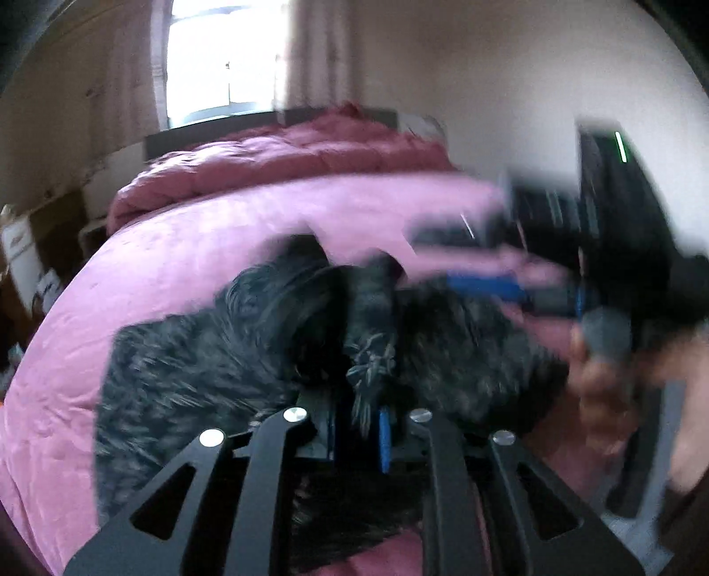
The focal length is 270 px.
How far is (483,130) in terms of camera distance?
5.918 ft

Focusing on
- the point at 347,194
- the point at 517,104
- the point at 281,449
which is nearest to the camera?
the point at 281,449

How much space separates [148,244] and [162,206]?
1.551ft

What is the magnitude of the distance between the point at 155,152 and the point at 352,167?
1.281 m

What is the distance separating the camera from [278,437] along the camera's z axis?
0.065m

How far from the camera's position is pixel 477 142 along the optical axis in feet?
6.227

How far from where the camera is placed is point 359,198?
651mm

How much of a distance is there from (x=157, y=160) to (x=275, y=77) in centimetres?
98.7

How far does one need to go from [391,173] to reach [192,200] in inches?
31.71

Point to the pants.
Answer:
(191, 377)

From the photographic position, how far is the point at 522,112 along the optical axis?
1421 millimetres

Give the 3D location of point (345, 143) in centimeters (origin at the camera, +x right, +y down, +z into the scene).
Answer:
(-3.4, -75.1, 118.4)

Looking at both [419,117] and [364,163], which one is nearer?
[364,163]

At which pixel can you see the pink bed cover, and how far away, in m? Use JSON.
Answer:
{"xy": [155, 262], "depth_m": 0.387}

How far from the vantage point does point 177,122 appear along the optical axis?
1.289 m

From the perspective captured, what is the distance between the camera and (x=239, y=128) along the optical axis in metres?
1.403

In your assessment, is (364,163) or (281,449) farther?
(364,163)

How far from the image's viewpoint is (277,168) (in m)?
0.960

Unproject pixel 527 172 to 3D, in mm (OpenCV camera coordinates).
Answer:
(1336, -959, 1611)
